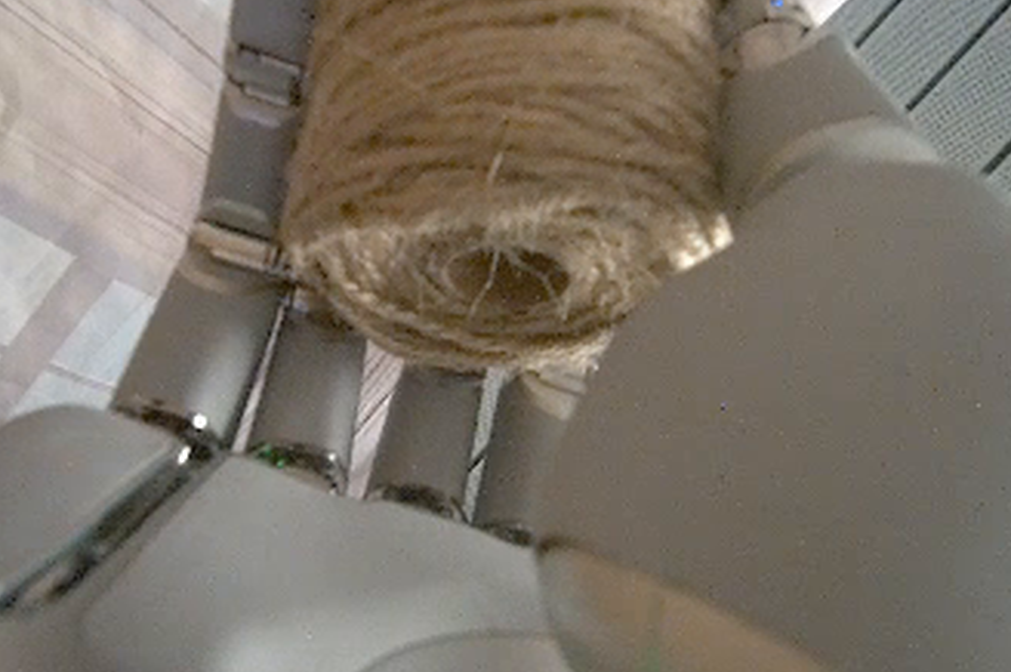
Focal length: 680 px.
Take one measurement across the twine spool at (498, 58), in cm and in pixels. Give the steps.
Actual span ≈ 5.6 cm
Opposite edges: (312, 50), (715, 69)
Span in the image = sqrt((715 - 312)^2 + (69 - 50)^2) = 403 px
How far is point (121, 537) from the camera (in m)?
0.069
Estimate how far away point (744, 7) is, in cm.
9.8
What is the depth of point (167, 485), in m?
0.077
